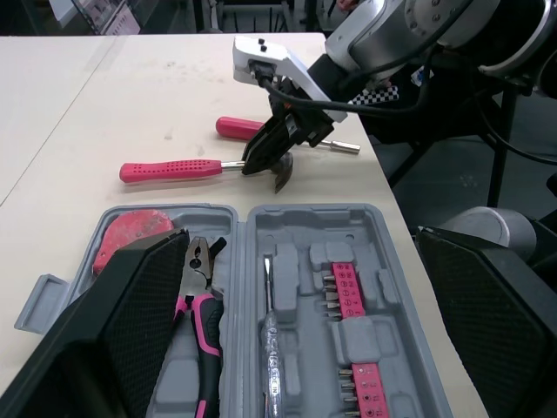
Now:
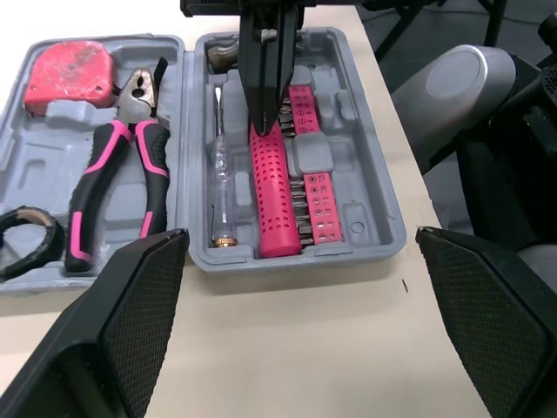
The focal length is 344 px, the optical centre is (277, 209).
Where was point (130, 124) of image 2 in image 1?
[186, 297]
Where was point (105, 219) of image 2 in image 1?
[156, 400]
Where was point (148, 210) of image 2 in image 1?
[201, 397]
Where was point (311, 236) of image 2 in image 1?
out of view
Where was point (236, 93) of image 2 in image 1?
[284, 268]
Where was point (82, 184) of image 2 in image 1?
hidden
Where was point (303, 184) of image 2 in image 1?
[351, 374]
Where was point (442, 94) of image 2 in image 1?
hidden
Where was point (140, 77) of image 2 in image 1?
[197, 247]
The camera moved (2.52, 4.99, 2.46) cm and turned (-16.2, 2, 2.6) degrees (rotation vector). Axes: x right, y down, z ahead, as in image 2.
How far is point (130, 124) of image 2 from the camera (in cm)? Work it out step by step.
Match in image 1: (186, 297)
Lens distortion: small
Without the rotation = (186, 297) rotated by (16.2, -2, -2.6) degrees = (178, 202)
Parallax in y = 202 - 124 = 78 px
Pixels from centre = 202 - 209 = -7 px
Depth = (focal length * move down - pixels from centre * move ahead) / parallax = (344 * 4.99 - (-7) * 2.46) / 78 = (1716.56 - (-17.22)) / 78 = 1733.78 / 78 = 22.2 cm
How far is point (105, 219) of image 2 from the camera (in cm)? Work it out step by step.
Match in image 1: (156, 400)
Lens distortion: small
Without the rotation = (156, 400) rotated by (16.2, -2, -2.6) degrees = (162, 294)
Parallax in y = 294 - 219 = 75 px
Pixels from centre = 294 - 209 = 85 px
Depth = (focal length * move down - pixels from centre * move ahead) / parallax = (344 * 4.99 - 85 * 2.46) / 75 = (1716.56 - 209.1) / 75 = 1507.46 / 75 = 20.1 cm
